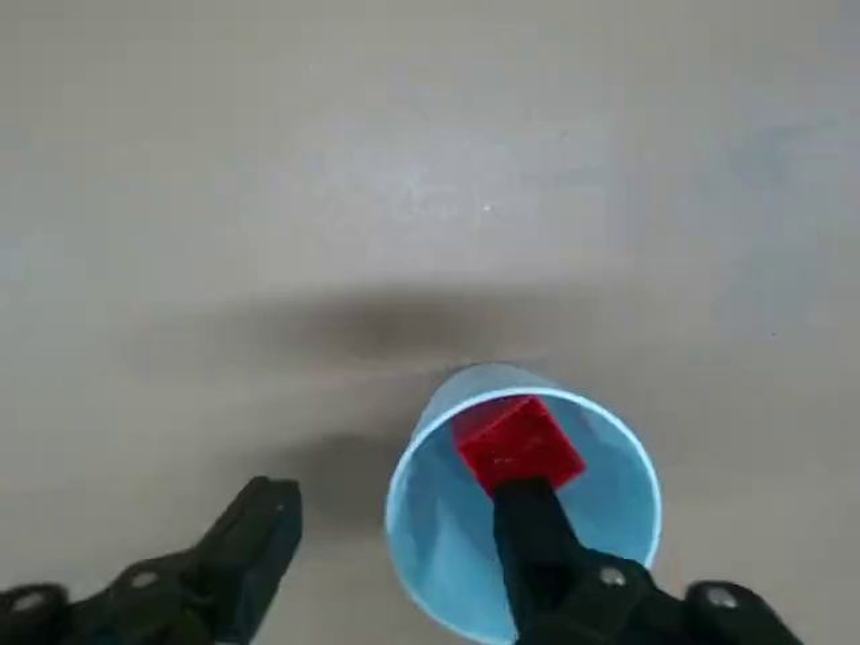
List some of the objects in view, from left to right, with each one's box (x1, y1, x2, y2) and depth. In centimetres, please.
1. light blue cup: [386, 364, 661, 645], 18.0 cm
2. red cube: [453, 395, 586, 497], 16.6 cm

